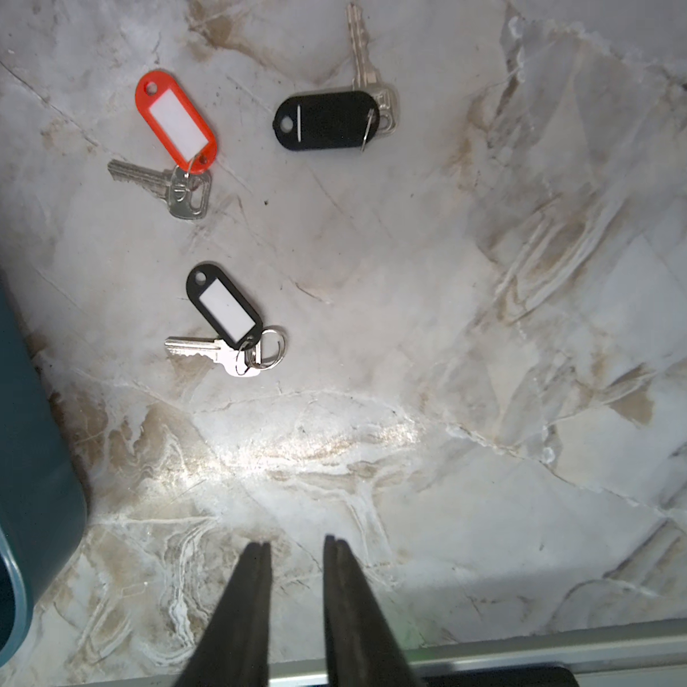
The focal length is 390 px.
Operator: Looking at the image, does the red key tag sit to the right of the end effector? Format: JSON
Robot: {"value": false}
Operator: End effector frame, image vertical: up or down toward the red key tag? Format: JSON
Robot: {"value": "up"}
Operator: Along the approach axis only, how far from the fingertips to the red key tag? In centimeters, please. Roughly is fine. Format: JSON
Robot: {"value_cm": 15}
